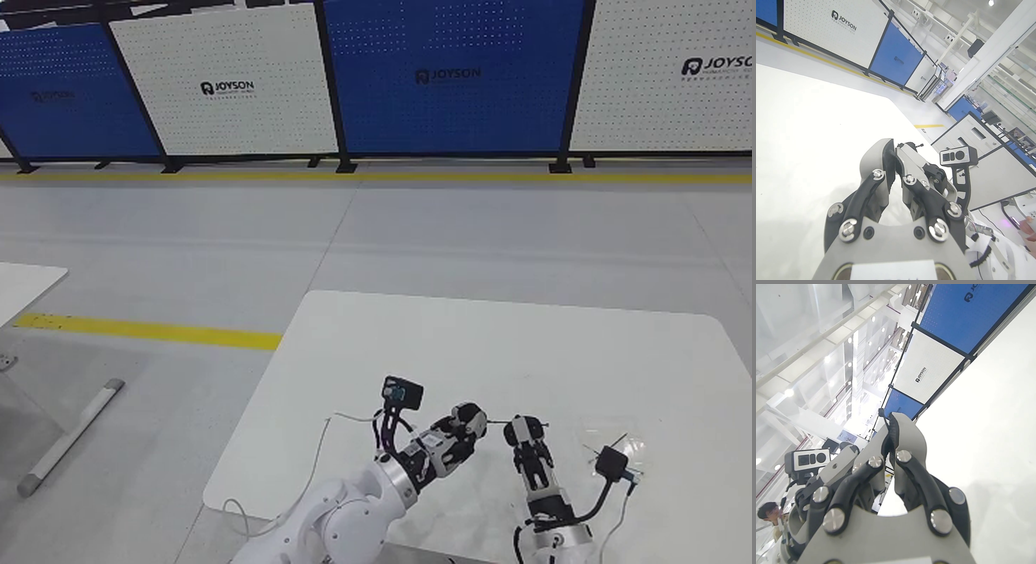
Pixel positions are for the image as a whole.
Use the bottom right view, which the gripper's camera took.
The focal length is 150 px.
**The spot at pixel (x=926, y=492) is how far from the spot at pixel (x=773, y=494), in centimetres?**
Somewhere around 892.8 cm.

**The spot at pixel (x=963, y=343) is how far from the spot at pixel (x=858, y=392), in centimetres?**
Somewhere around 632.5 cm.

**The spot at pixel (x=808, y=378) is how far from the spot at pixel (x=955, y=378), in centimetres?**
Somewhere around 586.6 cm.

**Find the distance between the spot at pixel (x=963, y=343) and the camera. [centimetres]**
Depth: 206.5 cm.

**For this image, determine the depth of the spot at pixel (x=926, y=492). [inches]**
I'd estimate 2.8 in.

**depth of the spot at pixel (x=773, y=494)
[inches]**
Its depth is about 243.1 in.

